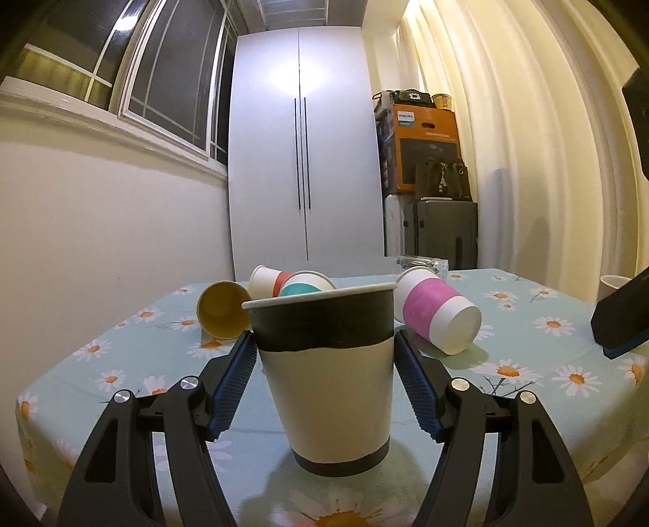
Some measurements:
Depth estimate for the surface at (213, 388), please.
I'd estimate 72mm.
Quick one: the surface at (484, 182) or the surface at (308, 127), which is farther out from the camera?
The surface at (308, 127), by depth.
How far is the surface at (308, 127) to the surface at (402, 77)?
Best guess: 932mm.
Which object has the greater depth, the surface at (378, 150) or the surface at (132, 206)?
I'd go with the surface at (378, 150).
